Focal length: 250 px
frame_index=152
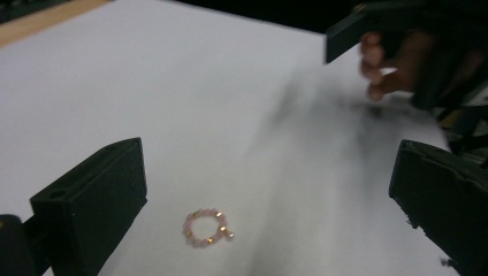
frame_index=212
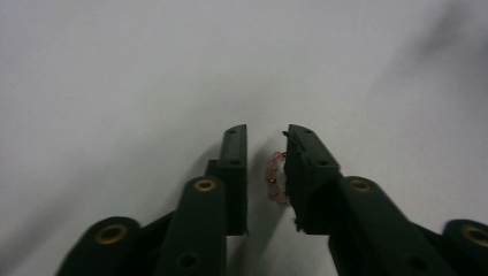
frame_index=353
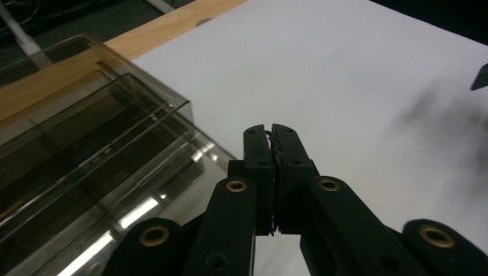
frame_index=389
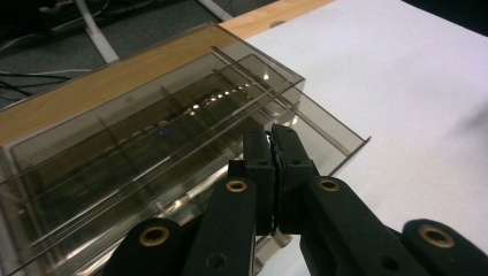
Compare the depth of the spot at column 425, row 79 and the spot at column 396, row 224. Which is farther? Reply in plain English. Farther: the spot at column 425, row 79
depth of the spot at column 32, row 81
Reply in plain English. Looks like 1.324 m.
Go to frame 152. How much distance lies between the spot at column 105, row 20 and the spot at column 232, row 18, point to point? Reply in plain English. Best guess: 0.194 m.
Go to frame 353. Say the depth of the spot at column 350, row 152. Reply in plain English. It's roughly 0.276 m from the lens.
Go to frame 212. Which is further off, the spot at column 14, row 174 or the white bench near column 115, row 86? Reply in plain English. The white bench near column 115, row 86, I'd say.
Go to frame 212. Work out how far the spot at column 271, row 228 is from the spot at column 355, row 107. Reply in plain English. Roughly 0.079 m.
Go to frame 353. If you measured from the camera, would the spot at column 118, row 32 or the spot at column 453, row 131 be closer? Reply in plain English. The spot at column 453, row 131 is the nearer one.
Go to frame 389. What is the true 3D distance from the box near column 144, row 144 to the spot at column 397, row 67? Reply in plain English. ~0.390 m
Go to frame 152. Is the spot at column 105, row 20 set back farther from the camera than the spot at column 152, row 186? Yes.
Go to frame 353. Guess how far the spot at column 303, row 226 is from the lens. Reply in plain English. The camera is 0.080 m from the spot at column 303, row 226.
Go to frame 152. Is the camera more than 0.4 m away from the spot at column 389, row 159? No.
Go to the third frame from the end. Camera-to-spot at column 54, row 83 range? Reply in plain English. About 0.126 m from the camera.
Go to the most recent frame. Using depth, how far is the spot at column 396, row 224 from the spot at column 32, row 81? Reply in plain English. I'd say 1.723 m.
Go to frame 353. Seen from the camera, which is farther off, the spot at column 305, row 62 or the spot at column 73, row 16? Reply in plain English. The farther one is the spot at column 73, row 16.
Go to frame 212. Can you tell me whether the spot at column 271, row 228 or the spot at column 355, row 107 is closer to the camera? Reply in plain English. The spot at column 271, row 228 sits closer.
